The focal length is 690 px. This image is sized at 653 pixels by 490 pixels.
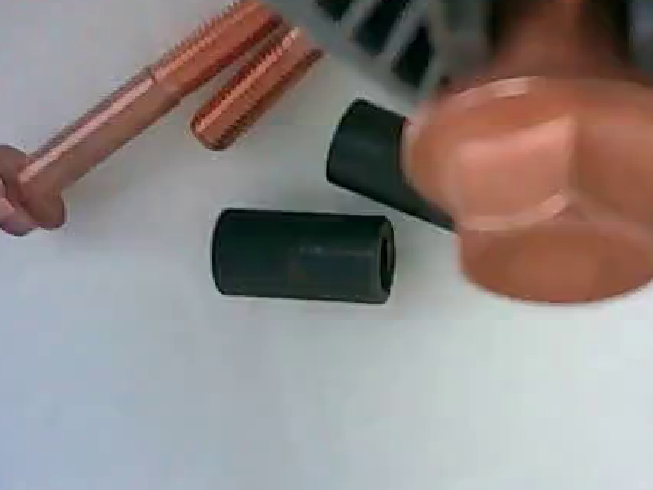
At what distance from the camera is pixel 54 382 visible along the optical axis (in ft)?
0.889

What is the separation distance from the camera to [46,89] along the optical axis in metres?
0.282

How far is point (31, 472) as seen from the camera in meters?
0.267

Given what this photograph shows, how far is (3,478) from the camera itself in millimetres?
265

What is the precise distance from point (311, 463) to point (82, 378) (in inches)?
3.74

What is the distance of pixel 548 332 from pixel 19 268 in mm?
214

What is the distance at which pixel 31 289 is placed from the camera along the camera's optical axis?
27.4cm

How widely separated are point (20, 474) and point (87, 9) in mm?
183

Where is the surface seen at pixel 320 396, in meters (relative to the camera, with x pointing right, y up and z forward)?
(-0.002, -0.061, 0.278)

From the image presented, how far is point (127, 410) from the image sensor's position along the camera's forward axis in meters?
0.273

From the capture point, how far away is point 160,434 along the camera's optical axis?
0.894 feet

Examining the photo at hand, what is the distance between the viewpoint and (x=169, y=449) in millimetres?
272

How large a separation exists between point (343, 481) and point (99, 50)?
198 millimetres

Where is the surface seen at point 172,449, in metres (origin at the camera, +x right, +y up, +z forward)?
(-0.060, -0.080, 0.273)

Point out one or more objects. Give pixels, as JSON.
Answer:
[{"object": "bolt", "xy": [554, 197]}]
